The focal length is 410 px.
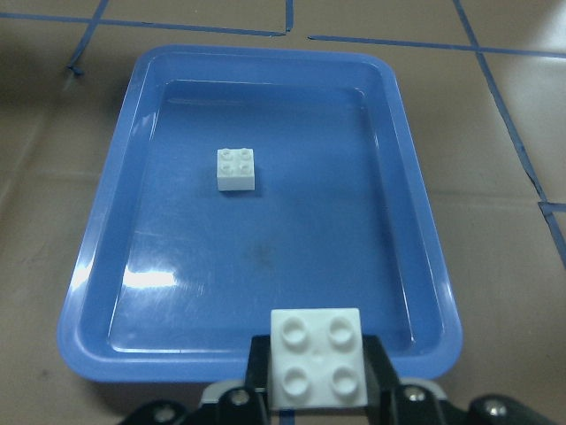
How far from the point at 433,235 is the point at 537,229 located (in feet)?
0.404

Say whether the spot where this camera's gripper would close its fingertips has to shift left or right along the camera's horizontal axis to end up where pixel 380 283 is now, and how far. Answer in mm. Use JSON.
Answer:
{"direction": "right", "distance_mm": 62}

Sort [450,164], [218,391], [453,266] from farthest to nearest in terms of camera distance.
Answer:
[450,164] > [453,266] > [218,391]

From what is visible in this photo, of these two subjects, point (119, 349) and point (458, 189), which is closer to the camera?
point (119, 349)

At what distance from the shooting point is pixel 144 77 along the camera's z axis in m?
0.407

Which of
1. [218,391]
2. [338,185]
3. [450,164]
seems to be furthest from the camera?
[450,164]

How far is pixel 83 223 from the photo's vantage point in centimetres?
34.0

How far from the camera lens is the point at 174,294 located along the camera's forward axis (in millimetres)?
308

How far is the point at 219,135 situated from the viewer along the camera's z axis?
0.406 meters

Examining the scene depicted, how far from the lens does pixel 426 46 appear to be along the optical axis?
52.0cm

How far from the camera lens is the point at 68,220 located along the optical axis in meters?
0.341

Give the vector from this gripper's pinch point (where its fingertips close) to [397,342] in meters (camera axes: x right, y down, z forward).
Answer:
(0.068, 0.036, 0.136)

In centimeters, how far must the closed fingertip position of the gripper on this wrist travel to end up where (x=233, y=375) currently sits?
10.6

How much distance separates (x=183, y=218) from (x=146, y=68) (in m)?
0.173

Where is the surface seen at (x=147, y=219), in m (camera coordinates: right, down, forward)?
(-0.119, 0.008, 0.345)

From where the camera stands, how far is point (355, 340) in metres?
0.137

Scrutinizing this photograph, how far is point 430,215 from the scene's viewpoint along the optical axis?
32.6 centimetres

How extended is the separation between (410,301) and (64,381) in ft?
0.814

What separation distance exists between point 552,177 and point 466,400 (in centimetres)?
37.7

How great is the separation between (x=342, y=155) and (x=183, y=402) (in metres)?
0.254

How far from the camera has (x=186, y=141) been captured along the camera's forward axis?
0.399m

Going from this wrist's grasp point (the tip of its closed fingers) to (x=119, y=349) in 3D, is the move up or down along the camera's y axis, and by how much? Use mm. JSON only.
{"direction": "down", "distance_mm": 36}

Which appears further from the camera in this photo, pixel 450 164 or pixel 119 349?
pixel 450 164

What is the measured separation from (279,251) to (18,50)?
15.42 inches

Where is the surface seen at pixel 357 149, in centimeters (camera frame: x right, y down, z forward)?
(6.9, -6.0, 40.6)

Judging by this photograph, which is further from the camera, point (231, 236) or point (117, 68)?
point (117, 68)

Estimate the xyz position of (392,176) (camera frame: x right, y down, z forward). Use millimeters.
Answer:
(94, -30, 369)
